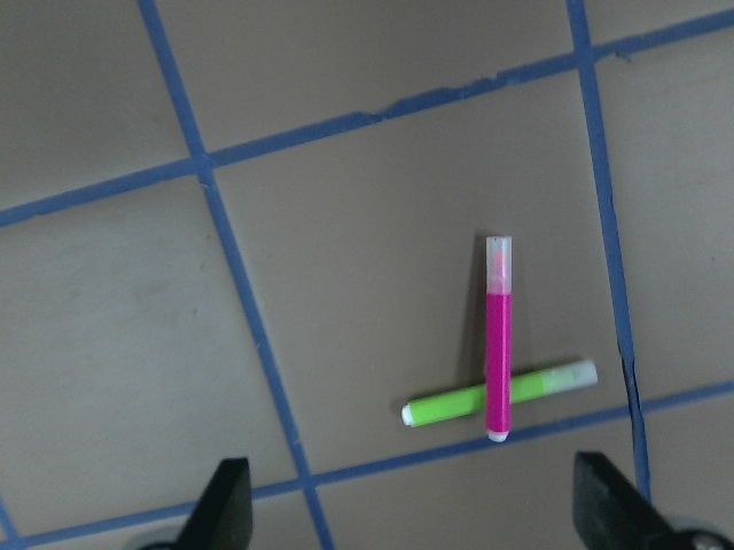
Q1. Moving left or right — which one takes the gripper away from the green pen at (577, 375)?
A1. left

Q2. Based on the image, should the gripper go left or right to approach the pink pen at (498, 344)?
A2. right

